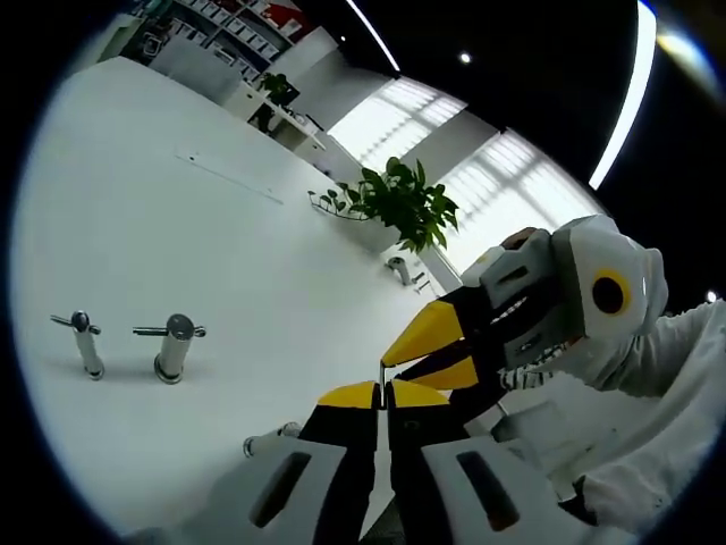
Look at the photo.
Prompt: If I drew a straight line from the point at (523, 165) to the point at (273, 357), how long would it be? In m, please. Round it.
Response: 3.0 m

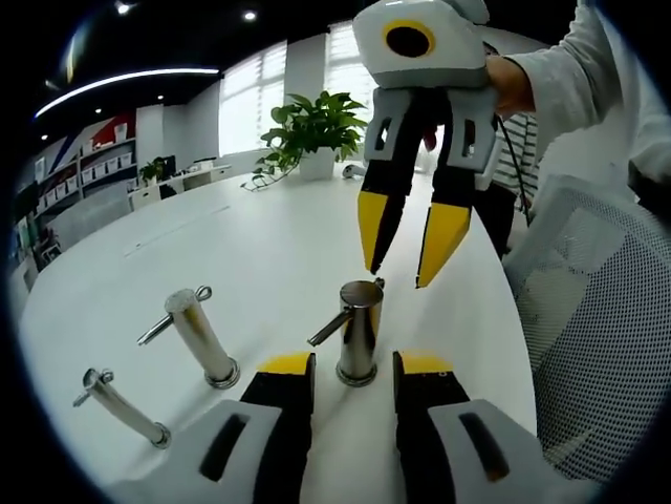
Prompt: If I drew a straight line from the point at (288, 72) to the point at (279, 74), how long would it be? In m, please. Round it.
Response: 0.3 m

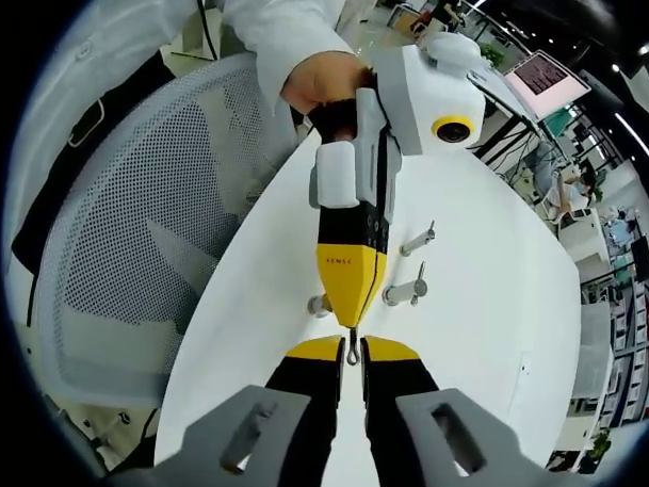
Prompt: If I drew a straight line from the point at (521, 133) to the point at (165, 172), how long would it be? In m, please. Round it.
Response: 2.0 m

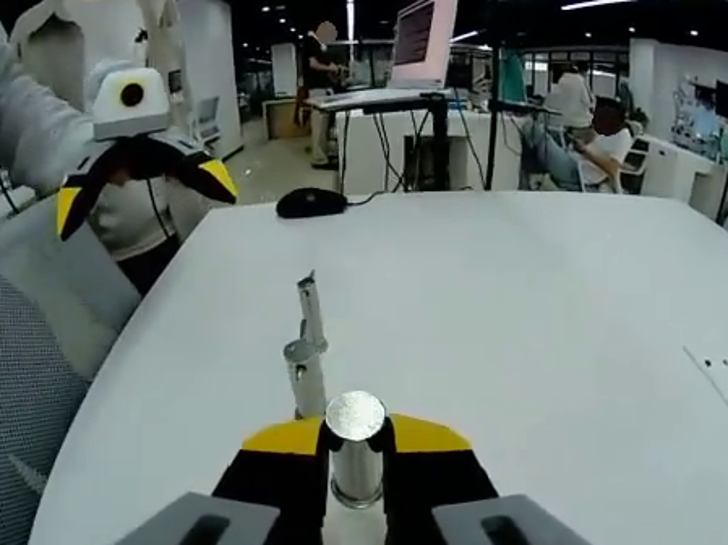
Prompt: If I drew a straight line from the point at (565, 513) to the point at (323, 132), how long would it be? In m, please. Round it.
Response: 3.8 m

